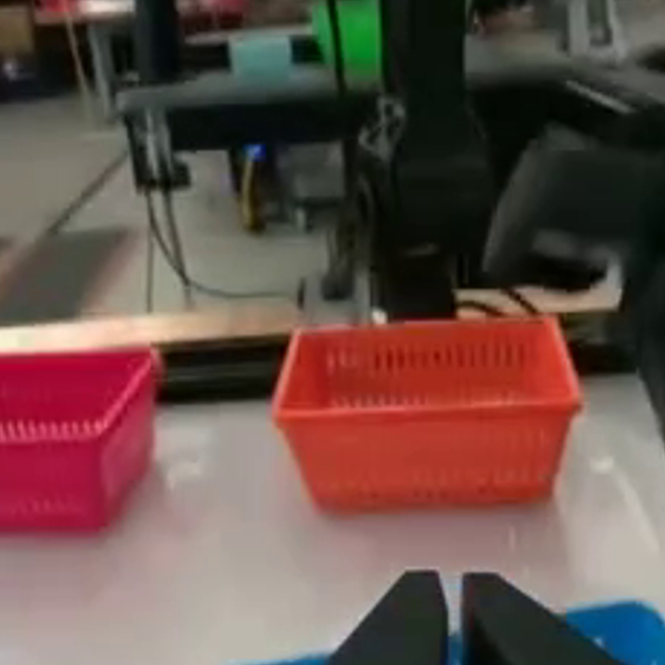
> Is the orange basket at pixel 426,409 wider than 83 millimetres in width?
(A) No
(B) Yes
(B)
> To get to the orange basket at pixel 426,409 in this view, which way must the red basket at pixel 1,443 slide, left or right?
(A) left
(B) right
(B)
